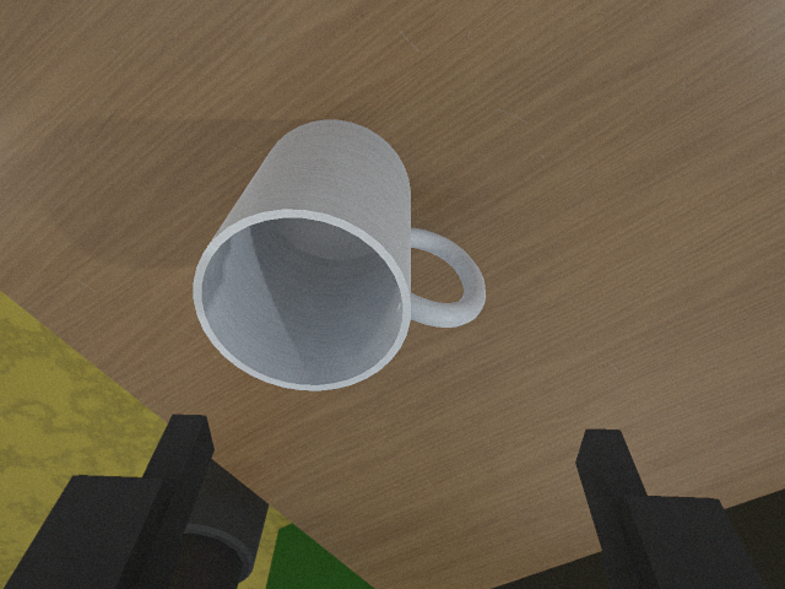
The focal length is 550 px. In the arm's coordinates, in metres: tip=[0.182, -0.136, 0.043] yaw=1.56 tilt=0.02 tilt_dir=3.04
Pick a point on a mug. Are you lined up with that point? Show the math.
Mug: pixel (320, 273)
Spot straight below the gripper: (399, 278)
Gap right in the picture ~ -0.041 m
Gap up in the picture ~ -0.050 m
Picture right, in the arm's axes = (cos(yaw), sin(yaw)) = (cos(1.56), sin(1.56)) = (0.011, 1.000)
Picture up, in the arm's axes = (-sin(yaw), cos(yaw)) = (-1.000, 0.011)
Move = gap right * picture right + gap up * picture up = -0.041 * (0.011, 1.000) + (-0.050) * (-1.000, 0.011) = (0.050, -0.042) m
New position = tip + move = (0.182, -0.136) + (0.050, -0.042) = (0.232, -0.178) m
Distance to move = sqrt(0.050**2 + (-0.042)**2) = 0.065 m
Lined up (within 0.02 m)? 0.065 >= 0.02, so no
